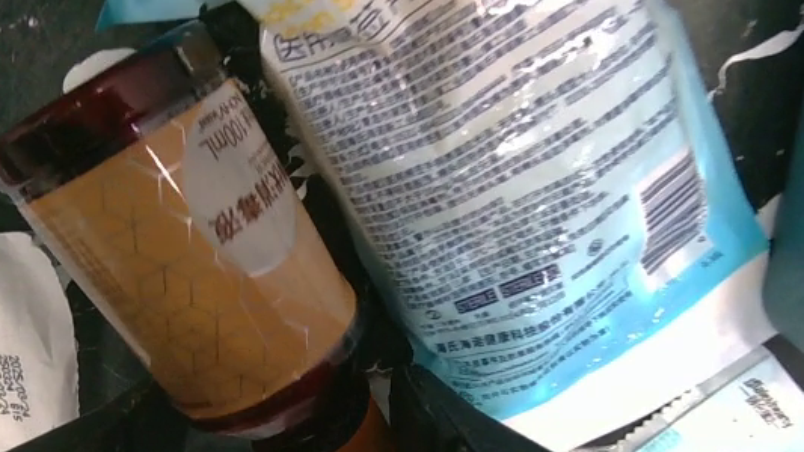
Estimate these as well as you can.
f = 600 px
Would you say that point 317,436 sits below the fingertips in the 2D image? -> Yes.
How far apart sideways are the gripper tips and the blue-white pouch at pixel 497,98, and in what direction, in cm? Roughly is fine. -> That's 4 cm to the right.
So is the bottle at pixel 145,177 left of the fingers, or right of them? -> The answer is left.
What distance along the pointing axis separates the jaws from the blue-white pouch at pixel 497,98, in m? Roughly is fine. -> The blue-white pouch at pixel 497,98 is 0.01 m ahead.
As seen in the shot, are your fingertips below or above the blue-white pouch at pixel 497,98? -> In the shot, the fingertips are below the blue-white pouch at pixel 497,98.
